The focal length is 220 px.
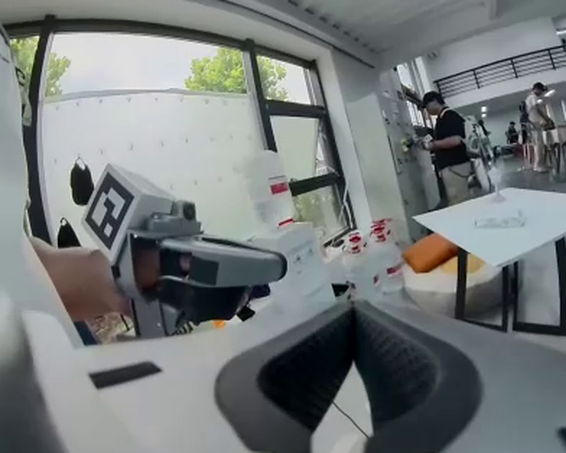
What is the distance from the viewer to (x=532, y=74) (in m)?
2.642

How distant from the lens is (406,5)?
143.1cm

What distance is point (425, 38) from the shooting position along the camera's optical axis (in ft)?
6.143

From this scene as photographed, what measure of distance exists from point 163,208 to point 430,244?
1.916 metres

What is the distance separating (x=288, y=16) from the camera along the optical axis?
60.48 inches

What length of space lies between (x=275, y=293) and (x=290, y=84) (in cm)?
213.0

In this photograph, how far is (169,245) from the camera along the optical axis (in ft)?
0.647

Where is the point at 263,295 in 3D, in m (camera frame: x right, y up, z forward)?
(-0.150, -0.491, 1.611)

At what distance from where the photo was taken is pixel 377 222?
2148 millimetres

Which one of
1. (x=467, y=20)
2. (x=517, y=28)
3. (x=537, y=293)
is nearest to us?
(x=537, y=293)

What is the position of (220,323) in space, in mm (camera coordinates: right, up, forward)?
(-413, -612, 1401)

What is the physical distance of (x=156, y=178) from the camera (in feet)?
4.810

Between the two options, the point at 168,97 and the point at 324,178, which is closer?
the point at 168,97

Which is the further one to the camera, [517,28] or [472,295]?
[517,28]

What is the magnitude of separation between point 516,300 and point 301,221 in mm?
1922

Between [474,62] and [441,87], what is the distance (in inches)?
58.00

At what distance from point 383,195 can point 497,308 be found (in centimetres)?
154.8

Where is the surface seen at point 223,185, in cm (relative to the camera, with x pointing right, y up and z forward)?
(-47.5, 31.0, 173.7)

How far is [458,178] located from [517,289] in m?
1.249

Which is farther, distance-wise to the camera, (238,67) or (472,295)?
(238,67)

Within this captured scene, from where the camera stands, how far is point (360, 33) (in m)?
2.091

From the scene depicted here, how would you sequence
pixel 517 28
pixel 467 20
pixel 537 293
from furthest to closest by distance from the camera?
pixel 517 28 > pixel 467 20 > pixel 537 293

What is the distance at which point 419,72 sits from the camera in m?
4.997
